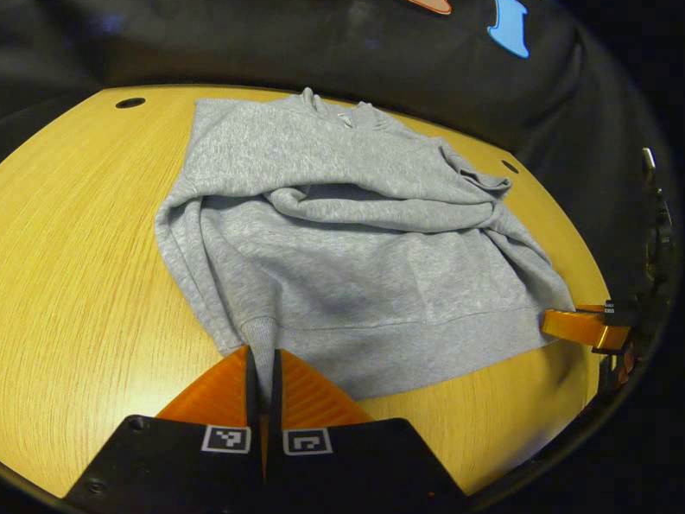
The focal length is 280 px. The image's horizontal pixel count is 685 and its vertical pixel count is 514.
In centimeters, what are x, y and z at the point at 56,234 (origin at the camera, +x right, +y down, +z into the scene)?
(-23.0, -1.8, 13.5)

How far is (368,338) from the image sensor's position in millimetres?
171

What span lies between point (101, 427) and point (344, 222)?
233 mm

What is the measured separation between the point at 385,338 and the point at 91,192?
289mm

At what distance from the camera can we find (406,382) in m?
0.164

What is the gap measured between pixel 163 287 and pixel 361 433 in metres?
0.153

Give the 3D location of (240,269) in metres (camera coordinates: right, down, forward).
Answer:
(-0.060, 0.009, 0.155)

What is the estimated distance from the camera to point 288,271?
0.572ft

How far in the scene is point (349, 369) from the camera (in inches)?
6.11

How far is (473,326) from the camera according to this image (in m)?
0.205

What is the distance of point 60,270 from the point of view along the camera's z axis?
0.123 meters

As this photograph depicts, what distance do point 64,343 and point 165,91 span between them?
50.3cm

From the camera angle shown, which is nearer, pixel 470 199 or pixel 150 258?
pixel 150 258

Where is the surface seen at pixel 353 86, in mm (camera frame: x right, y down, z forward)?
(47, -380, 459)

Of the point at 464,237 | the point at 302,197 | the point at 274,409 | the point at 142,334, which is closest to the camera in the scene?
the point at 274,409

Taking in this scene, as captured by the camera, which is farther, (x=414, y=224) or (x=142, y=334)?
(x=414, y=224)

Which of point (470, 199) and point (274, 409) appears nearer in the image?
point (274, 409)

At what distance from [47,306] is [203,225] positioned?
13.8cm

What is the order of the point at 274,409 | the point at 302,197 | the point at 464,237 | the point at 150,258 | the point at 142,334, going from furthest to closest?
the point at 464,237
the point at 302,197
the point at 150,258
the point at 142,334
the point at 274,409

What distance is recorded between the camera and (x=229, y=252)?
160 millimetres

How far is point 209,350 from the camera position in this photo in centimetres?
14.1

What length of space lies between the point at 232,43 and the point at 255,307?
1.677 feet

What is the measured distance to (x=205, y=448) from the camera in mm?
55
